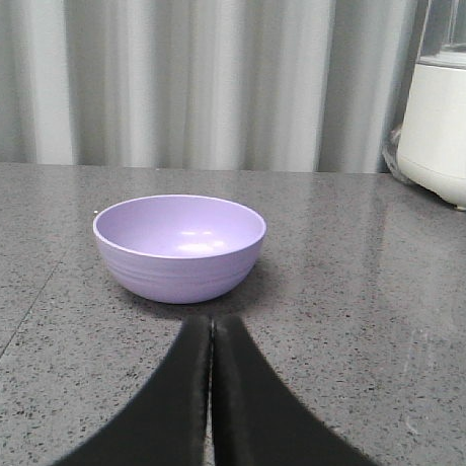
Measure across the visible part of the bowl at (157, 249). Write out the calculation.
Actual span ≈ 11.5 cm
Opposite edges: (99, 249), (259, 249)
Span in the image = 259 − 99 = 160 px
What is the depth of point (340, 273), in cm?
45.1
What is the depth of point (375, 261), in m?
0.477
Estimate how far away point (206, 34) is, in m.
0.724
